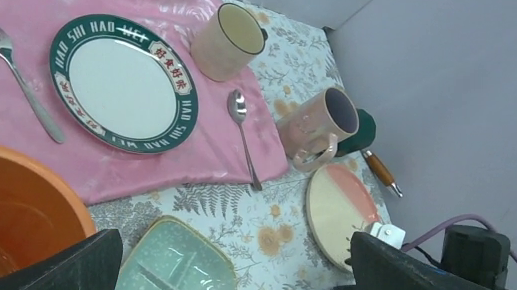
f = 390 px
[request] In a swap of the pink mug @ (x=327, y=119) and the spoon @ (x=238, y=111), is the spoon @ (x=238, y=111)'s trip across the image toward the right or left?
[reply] right
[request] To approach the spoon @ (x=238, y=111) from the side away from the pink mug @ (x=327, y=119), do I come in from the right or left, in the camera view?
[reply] left
